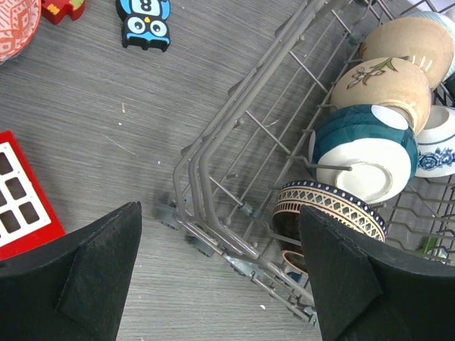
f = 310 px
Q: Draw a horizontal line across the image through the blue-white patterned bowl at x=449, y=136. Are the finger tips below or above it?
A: below
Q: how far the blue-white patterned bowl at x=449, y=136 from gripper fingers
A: 0.383 m
